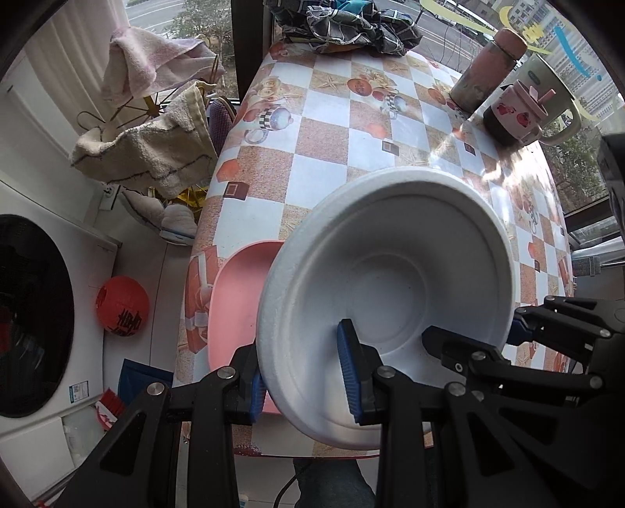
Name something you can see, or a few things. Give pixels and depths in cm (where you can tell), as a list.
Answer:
- worktop [336, 156]: 26.6 cm
- pink plate [234, 305]: 20.3 cm
- pinkish flask [488, 70]
- lidded mug [520, 117]

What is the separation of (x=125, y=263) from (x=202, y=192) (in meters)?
0.42

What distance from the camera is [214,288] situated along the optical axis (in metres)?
0.18

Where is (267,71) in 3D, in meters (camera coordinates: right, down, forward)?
(-0.064, -0.309, 0.285)

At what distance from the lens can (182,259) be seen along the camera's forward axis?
0.74 metres

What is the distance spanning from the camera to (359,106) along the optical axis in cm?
29.3

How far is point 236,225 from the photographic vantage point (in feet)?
0.76

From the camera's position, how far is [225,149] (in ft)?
0.84

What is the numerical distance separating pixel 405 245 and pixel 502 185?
0.37 metres

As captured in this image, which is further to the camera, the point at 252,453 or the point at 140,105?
the point at 140,105

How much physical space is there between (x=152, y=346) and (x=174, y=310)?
0.16 m

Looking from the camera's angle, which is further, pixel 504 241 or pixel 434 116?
pixel 434 116

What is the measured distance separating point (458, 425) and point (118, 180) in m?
0.55

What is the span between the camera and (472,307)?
123 mm

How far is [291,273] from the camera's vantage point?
0.09m

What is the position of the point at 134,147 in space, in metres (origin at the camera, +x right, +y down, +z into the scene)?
(-0.266, -0.182, 0.264)

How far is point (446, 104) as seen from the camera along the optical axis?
0.33 meters

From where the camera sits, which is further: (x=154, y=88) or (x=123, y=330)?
(x=123, y=330)
